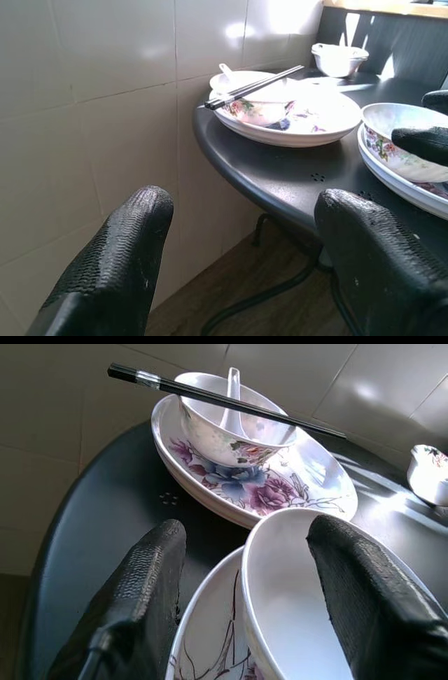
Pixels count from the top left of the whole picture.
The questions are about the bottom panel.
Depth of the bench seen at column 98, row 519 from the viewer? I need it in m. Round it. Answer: 0.19 m
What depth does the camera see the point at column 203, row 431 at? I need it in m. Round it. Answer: 0.25 m
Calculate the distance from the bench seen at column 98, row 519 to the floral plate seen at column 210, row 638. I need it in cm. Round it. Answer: 11 cm
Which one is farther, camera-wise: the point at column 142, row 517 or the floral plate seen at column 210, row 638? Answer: The point at column 142, row 517
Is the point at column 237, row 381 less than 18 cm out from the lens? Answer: No
